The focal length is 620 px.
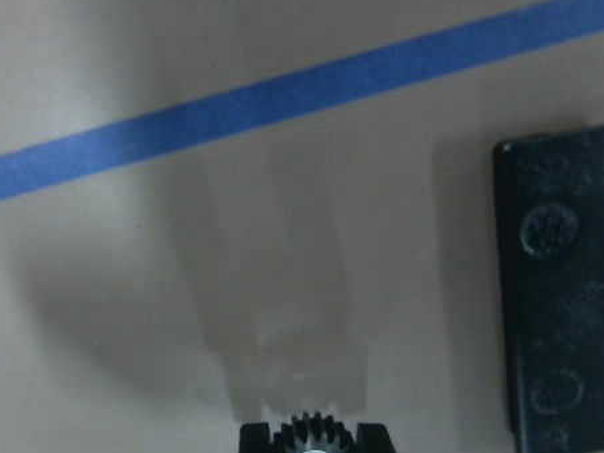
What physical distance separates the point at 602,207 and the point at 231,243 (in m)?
0.088

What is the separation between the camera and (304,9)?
138mm

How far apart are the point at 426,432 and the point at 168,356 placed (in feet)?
0.245

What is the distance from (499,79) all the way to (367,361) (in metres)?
0.078

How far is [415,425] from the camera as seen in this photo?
0.173m

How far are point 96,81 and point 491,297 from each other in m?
0.111

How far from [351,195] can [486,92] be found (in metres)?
0.039

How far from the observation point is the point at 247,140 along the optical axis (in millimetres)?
144

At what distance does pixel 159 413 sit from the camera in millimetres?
162

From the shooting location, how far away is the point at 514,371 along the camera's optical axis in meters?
0.162

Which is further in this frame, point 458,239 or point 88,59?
point 458,239

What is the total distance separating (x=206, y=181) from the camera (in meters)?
0.146

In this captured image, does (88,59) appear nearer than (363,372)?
Yes

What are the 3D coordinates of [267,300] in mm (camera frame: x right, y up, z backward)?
(-9, -19, -156)

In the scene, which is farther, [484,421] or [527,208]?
[484,421]

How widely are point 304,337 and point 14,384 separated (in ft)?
0.249

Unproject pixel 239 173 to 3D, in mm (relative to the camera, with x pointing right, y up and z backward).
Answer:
(-15, 12, -146)

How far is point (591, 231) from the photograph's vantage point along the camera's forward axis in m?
0.152

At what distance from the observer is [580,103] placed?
152 millimetres

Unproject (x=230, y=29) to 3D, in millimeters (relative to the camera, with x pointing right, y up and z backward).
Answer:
(-16, 43, -137)

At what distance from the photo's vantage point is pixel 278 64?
0.461ft
